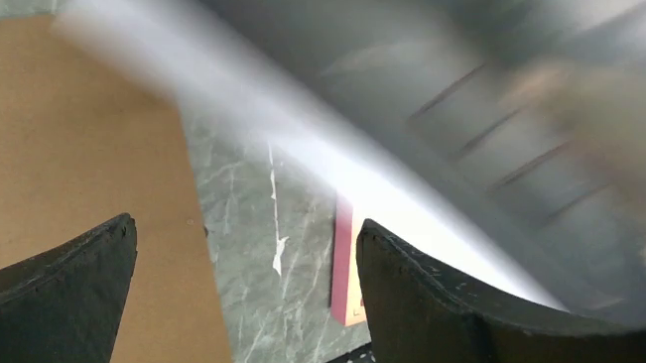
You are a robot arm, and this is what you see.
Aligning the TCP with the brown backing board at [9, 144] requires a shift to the left.
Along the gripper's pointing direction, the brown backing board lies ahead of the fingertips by 7.8 cm.
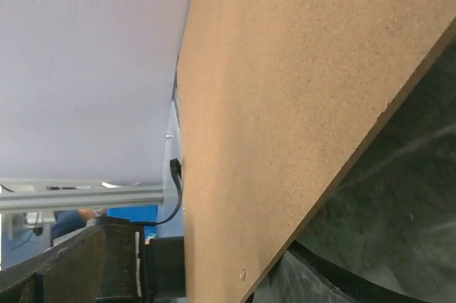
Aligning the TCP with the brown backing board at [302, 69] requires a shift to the right.
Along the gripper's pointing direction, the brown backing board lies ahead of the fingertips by 2.4 cm.
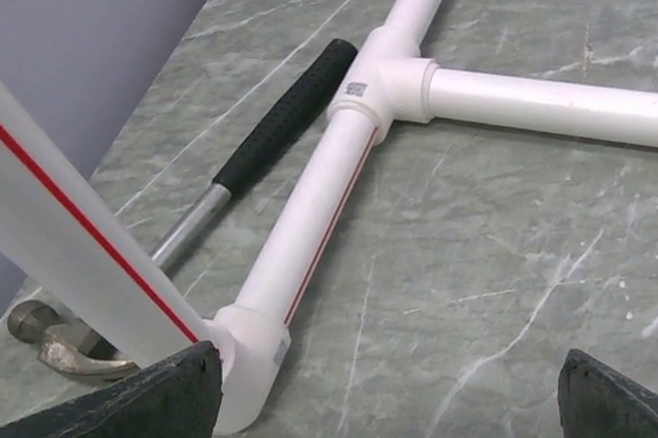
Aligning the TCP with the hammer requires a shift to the left.
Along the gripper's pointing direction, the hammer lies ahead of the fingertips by 5.6 cm.
